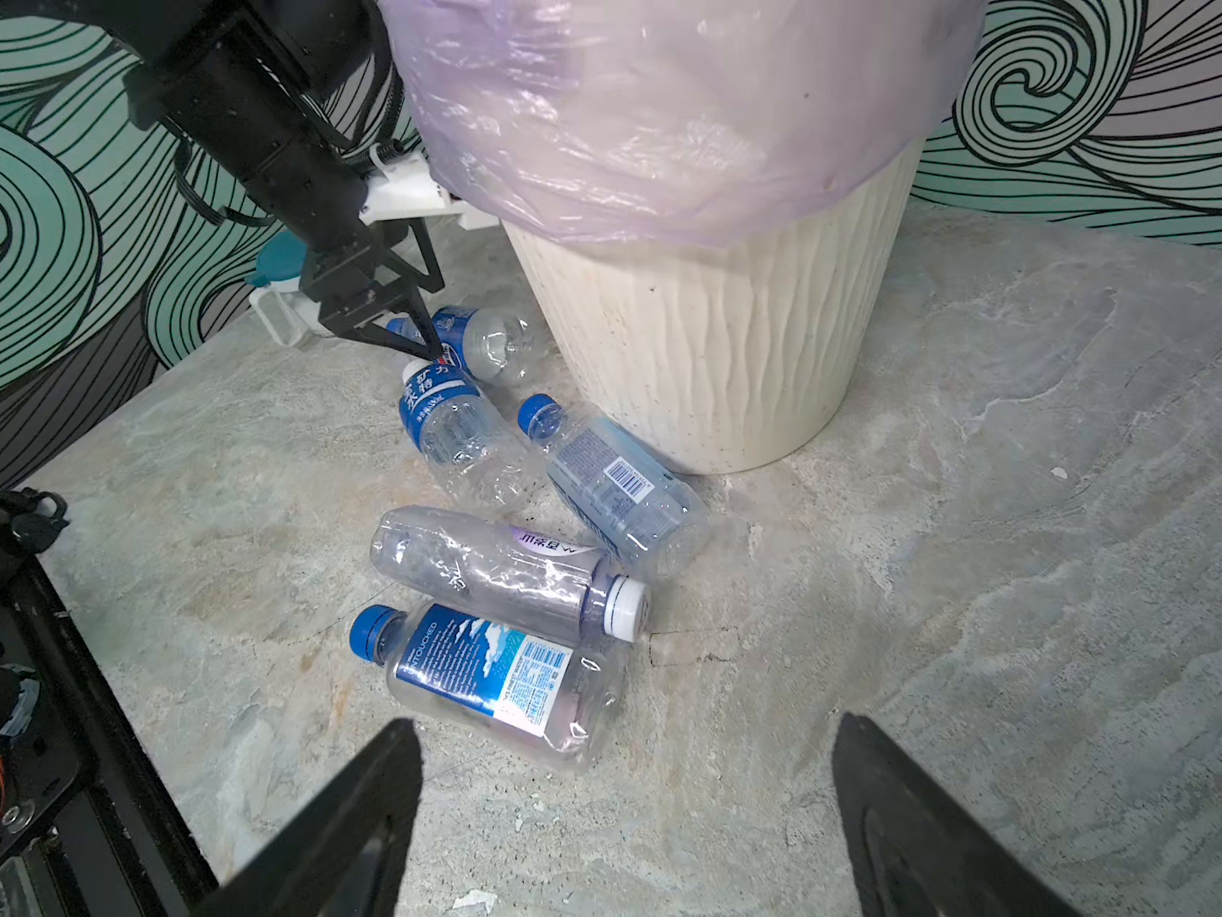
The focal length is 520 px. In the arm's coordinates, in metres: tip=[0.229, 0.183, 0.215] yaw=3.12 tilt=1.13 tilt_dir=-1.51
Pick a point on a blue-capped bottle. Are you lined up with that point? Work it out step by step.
Blue-capped bottle: pixel (468, 670)
Going straight down, the gripper lands at: (688, 830)
Gap right in the picture ≈ -0.106 m
Gap up in the picture ≈ 0.064 m
Picture right, in the arm's axes = (cos(yaw), sin(yaw)) = (cos(3.12), sin(3.12)) = (-1.000, 0.022)
Picture up, in the arm's axes = (-sin(yaw), cos(yaw)) = (-0.022, -1.000)
Move = gap right × picture right + gap up × picture up = -0.106 × (-1.000, 0.022) + 0.064 × (-0.022, -1.000) = (0.105, -0.066) m
Target = tip + move = (0.229, 0.183) + (0.105, -0.066) = (0.334, 0.117) m
Distance to move = √(0.105² + (-0.066)²) = 0.124 m
Lined up (within 0.02 m)? 0.124 ≥ 0.02, so no
